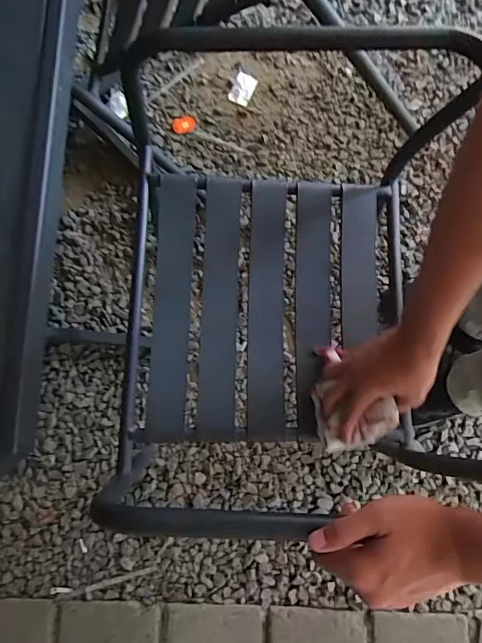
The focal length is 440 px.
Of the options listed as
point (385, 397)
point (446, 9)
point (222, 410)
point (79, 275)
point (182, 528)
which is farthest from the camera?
point (446, 9)

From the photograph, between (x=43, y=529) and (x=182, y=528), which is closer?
(x=182, y=528)

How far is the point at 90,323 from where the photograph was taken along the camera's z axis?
1.068 m

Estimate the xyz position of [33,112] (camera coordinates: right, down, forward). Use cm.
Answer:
(-33.1, -33.3, 70.2)

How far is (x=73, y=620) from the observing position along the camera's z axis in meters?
0.951

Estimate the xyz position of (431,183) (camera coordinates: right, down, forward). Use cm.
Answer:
(49.7, -36.1, 115.3)

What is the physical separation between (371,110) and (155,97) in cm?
58.3

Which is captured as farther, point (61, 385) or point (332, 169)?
point (332, 169)

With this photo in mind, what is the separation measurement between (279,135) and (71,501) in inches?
41.18

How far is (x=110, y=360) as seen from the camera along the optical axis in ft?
3.465

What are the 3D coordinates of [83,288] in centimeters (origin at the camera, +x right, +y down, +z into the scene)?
(-38.9, -8.1, 109.1)

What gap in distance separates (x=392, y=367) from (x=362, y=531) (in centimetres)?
20.7

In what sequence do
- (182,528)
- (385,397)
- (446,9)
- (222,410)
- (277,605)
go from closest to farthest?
(182,528) → (385,397) → (222,410) → (277,605) → (446,9)

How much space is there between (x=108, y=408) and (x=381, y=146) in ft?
3.167

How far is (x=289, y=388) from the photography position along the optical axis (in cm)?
106.0

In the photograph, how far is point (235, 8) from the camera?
622 mm

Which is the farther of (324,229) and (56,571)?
(56,571)

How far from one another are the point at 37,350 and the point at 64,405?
145 millimetres

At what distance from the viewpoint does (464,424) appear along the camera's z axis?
105.4 cm

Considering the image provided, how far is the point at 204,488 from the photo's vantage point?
39.81 inches

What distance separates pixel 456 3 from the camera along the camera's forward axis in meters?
1.268

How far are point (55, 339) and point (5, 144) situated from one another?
17.53 inches

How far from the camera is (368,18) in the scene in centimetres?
124.6
